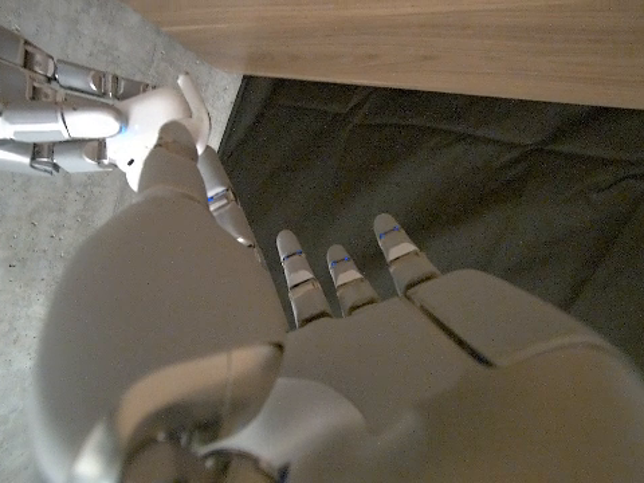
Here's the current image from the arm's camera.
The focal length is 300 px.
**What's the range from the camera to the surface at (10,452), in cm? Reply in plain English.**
From the lens, the surface at (10,452) is about 66.4 cm away.

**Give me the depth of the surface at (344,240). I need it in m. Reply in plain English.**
The camera is separated from the surface at (344,240) by 0.579 m.

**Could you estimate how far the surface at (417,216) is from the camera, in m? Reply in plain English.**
Relative to the camera, the surface at (417,216) sits at a depth of 0.514 m.

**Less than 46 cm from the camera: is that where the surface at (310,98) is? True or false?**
false

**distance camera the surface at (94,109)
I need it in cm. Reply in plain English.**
The surface at (94,109) is at a depth of 15.9 cm.

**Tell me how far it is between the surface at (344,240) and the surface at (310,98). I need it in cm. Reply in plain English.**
As the crow flies, the surface at (344,240) to the surface at (310,98) is 29.6 cm.

